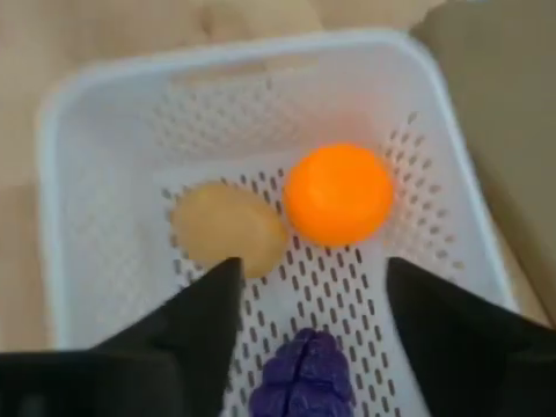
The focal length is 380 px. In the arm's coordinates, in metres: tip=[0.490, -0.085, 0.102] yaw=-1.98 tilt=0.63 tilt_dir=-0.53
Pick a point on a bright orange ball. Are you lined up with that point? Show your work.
Bright orange ball: pixel (338, 194)
Spot straight below the gripper: (289, 296)
Gap right in the image ≈ 0.018 m
Gap up in the image ≈ 0.043 m
Image right, in the arm's axes = (cos(yaw), sin(yaw)) = (cos(-1.98), sin(-1.98)) = (-0.398, -0.917)
Image up, in the arm's axes = (-sin(yaw), cos(yaw)) = (0.917, -0.398)
Move = gap right × image right + gap up × image up = 0.018 × (-0.398, -0.917) + 0.043 × (0.917, -0.398) = (0.032, -0.034) m
New position = tip + move = (0.490, -0.085) + (0.032, -0.034) = (0.522, -0.119) m
Distance to move = √(0.032² + (-0.034)²) = 0.047 m
Lined up (within 0.02 m)? 0.047 ≥ 0.02, so no
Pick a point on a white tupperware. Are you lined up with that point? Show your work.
White tupperware: pixel (85, 242)
Spot straight below the gripper: (289, 296)
Gap right in the image ≈ -0.079 m
Gap up in the image ≈ 0.014 m
Image right, in the arm's axes = (cos(yaw), sin(yaw)) = (cos(-1.98), sin(-1.98)) = (-0.398, -0.917)
Image up, in the arm's axes = (-sin(yaw), cos(yaw)) = (0.917, -0.398)
Move = gap right × image right + gap up × image up = -0.079 × (-0.398, -0.917) + 0.014 × (0.917, -0.398) = (0.044, 0.067) m
New position = tip + move = (0.490, -0.085) + (0.044, 0.067) = (0.534, -0.018) m
Distance to move = √(0.044² + 0.067²) = 0.080 m
Lined up (within 0.02 m)? 0.080 ≥ 0.02, so no
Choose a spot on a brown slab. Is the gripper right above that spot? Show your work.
Brown slab: pixel (524, 127)
Spot straight below the gripper: (289, 296)
Gap right in the image ≈ 0.138 m
Gap up in the image ≈ 0.097 m
Image right, in the arm's axes = (cos(yaw), sin(yaw)) = (cos(-1.98), sin(-1.98)) = (-0.398, -0.917)
Image up, in the arm's axes = (-sin(yaw), cos(yaw)) = (0.917, -0.398)
Move = gap right × image right + gap up × image up = 0.138 × (-0.398, -0.917) + 0.097 × (0.917, -0.398) = (0.034, -0.165) m
New position = tip + move = (0.490, -0.085) + (0.034, -0.165) = (0.524, -0.250) m
Distance to move = √(0.034² + (-0.165)²) = 0.168 m
Lined up (within 0.02 m)? 0.168 ≥ 0.02, so no
